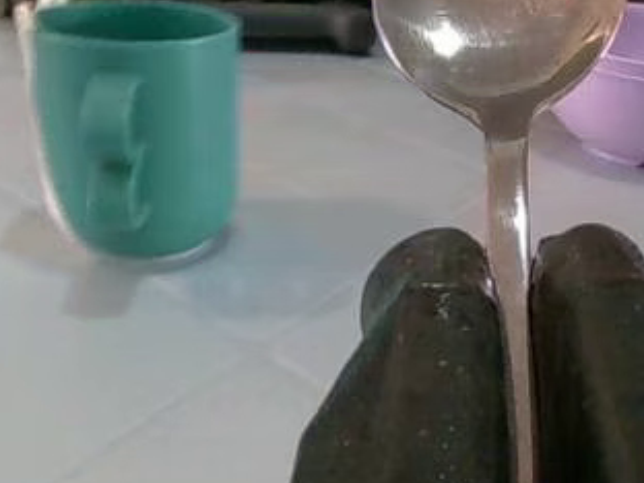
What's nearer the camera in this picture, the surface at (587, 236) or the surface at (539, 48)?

the surface at (587, 236)

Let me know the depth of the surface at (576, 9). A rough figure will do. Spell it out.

eleven centimetres

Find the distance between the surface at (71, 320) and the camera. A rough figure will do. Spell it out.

thirty-two centimetres

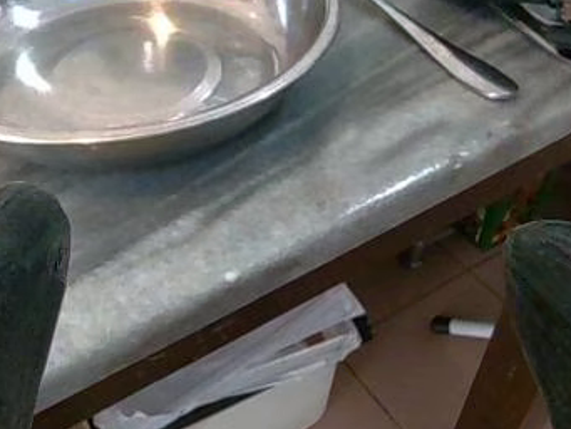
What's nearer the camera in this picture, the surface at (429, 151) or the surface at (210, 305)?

the surface at (210, 305)

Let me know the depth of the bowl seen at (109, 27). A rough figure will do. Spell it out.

twenty-seven centimetres

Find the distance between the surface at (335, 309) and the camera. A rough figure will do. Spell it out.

seventy-six centimetres

